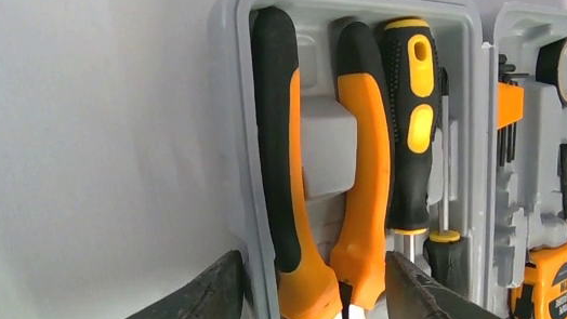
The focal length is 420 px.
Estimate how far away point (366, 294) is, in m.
0.161
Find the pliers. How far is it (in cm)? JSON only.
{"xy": [322, 296], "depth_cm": 14.4}
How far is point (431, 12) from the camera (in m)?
0.160
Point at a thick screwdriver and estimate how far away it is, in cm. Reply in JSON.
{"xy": [409, 52], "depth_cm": 15.4}
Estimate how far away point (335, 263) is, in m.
0.163
